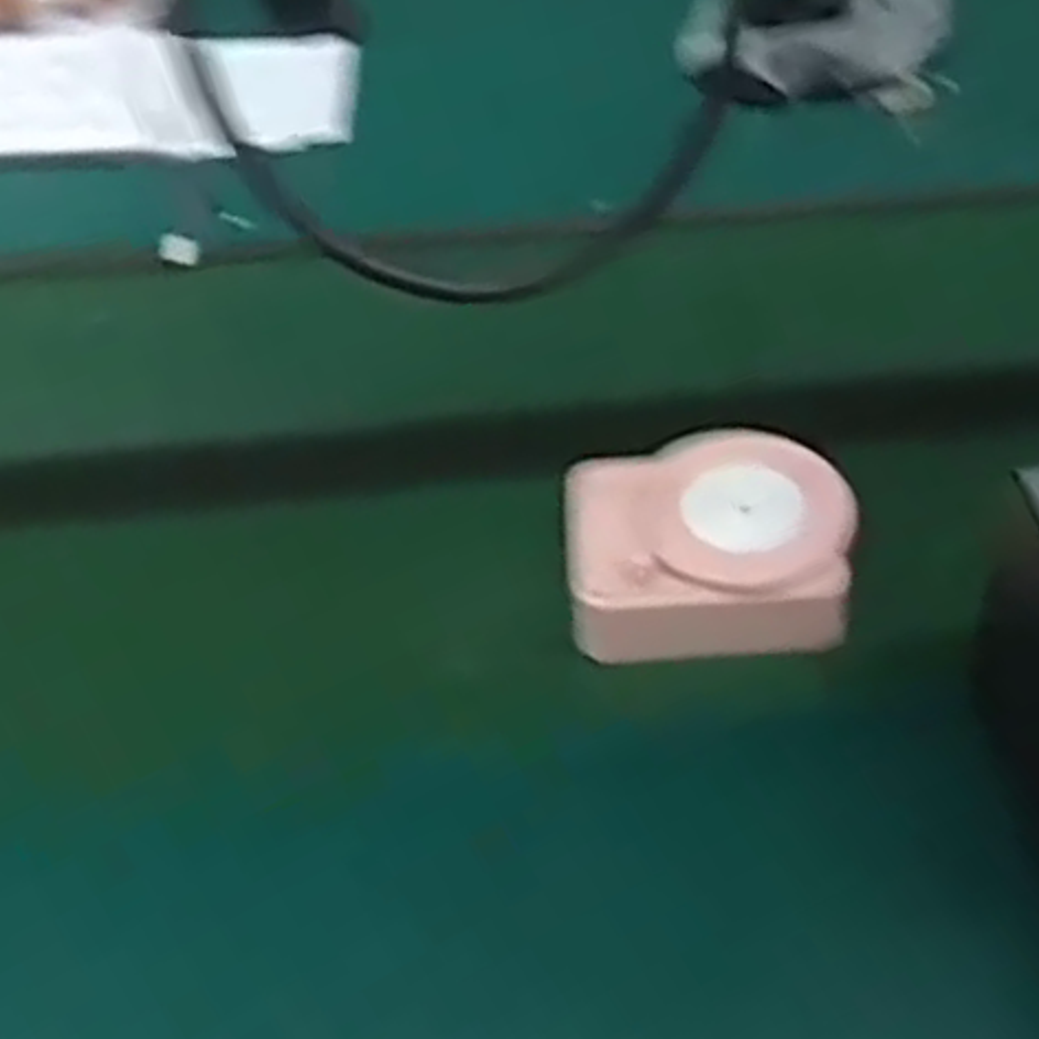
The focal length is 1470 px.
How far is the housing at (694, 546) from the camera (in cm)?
71.7
